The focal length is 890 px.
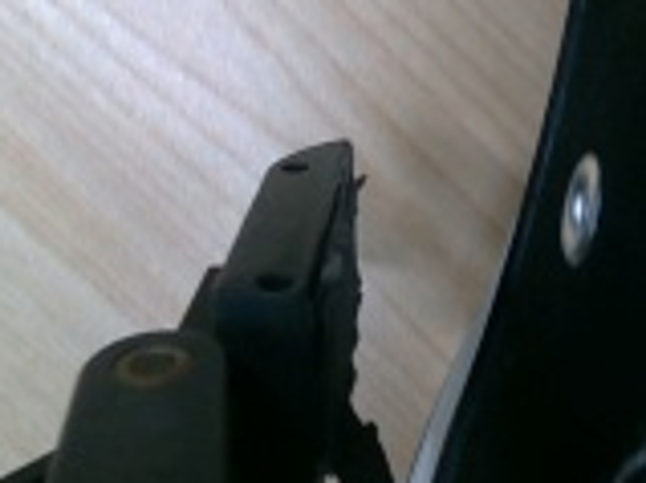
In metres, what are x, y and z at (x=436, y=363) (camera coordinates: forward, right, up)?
(0.121, 0.016, -0.016)

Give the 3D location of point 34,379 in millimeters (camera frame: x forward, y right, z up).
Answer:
(134, -41, -19)

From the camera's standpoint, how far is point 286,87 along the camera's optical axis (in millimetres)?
116

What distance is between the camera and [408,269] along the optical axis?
0.389 feet

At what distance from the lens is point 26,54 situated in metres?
0.122

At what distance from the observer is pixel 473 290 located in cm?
11.7

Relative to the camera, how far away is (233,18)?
115 mm

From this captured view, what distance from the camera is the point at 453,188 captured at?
4.51 inches

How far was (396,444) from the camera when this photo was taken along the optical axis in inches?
4.91

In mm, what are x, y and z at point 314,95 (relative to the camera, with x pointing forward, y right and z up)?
(116, -1, 19)

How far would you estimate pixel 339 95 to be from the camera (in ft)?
0.377

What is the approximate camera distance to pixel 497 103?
11.1 centimetres
